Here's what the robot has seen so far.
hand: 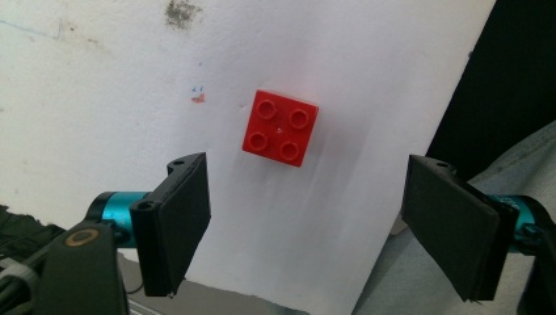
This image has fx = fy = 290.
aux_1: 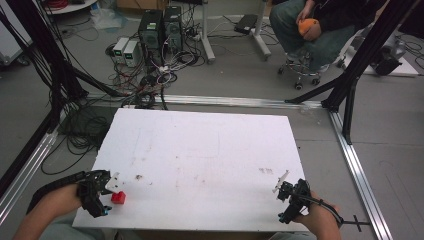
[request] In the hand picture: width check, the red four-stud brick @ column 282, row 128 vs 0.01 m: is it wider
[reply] yep
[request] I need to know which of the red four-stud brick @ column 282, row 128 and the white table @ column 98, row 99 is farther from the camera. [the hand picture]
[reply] white table
